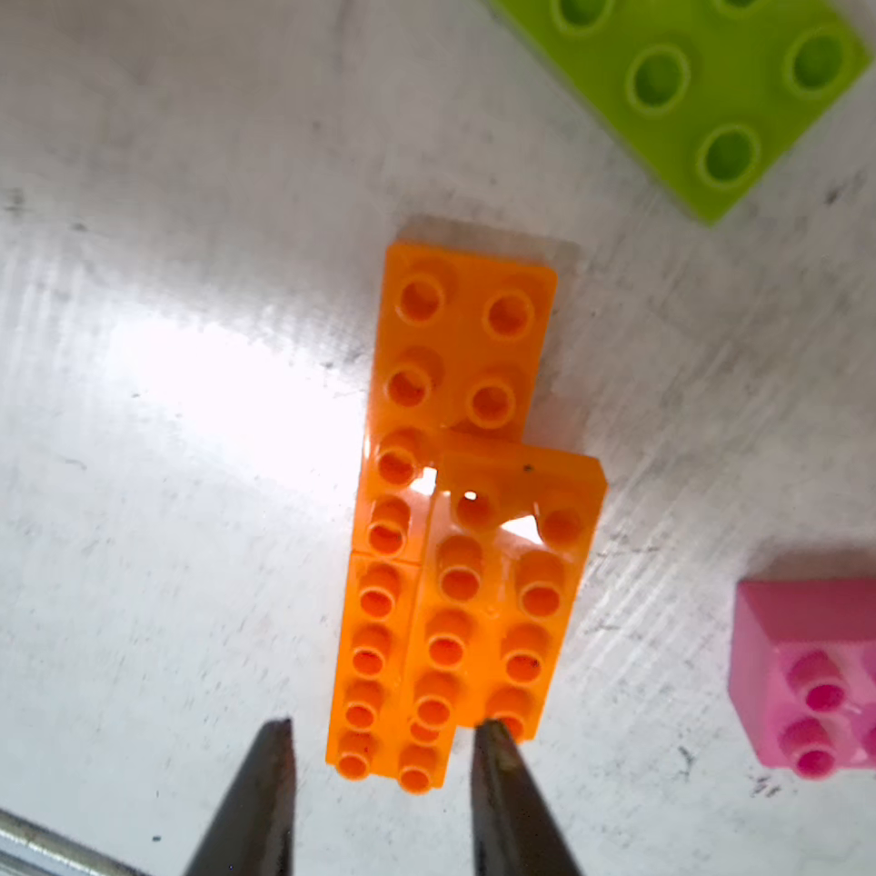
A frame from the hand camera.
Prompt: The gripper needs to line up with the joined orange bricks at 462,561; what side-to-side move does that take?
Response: Right 1.4 centimeters.

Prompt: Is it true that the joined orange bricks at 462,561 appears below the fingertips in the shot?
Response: No.

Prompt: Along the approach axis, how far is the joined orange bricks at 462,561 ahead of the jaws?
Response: About 3.2 centimeters.

